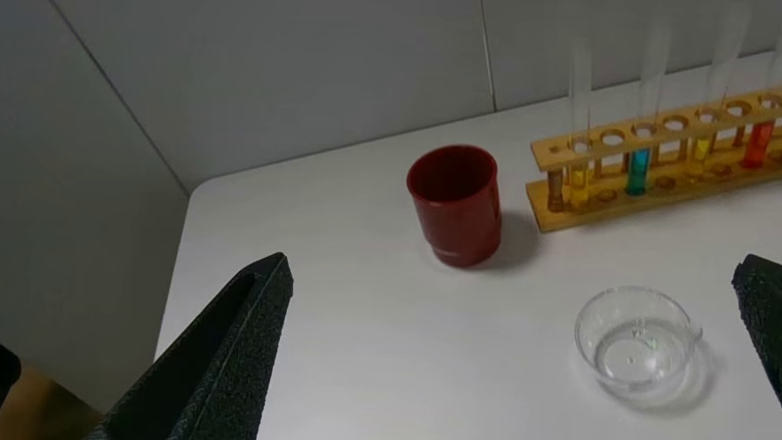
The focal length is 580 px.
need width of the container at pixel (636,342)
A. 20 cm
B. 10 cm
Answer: B
